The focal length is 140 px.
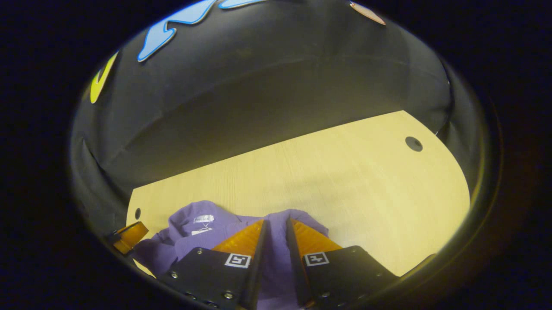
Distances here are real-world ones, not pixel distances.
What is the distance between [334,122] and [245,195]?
279 millimetres

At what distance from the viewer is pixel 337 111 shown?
28.7 cm

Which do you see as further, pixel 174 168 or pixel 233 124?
pixel 174 168

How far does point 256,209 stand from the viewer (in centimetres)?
22.0

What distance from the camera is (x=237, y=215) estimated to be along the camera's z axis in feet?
0.712

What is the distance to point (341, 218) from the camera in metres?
0.174

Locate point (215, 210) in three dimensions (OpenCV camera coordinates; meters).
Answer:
(-0.107, 0.104, 0.208)

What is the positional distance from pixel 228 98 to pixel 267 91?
74 millimetres

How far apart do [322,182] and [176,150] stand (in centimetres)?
35.7

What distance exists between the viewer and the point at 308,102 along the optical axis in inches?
10.24

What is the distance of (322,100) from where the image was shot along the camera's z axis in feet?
0.847

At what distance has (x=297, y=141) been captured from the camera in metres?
0.314

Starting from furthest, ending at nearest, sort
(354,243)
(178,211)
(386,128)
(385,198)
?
(386,128)
(178,211)
(385,198)
(354,243)

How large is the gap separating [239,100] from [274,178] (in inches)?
7.15

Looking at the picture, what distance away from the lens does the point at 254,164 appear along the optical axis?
29.7cm

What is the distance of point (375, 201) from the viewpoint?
0.172m

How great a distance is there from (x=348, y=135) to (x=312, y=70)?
18.5 centimetres

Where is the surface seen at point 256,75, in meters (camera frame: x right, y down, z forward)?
(-0.035, -0.166, 0.200)

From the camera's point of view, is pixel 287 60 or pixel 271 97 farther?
pixel 271 97

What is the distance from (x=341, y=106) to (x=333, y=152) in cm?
12.9

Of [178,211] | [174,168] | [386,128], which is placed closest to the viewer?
[178,211]

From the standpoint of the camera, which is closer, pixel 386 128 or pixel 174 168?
pixel 386 128

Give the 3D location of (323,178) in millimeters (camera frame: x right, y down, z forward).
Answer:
(84, 39, 233)
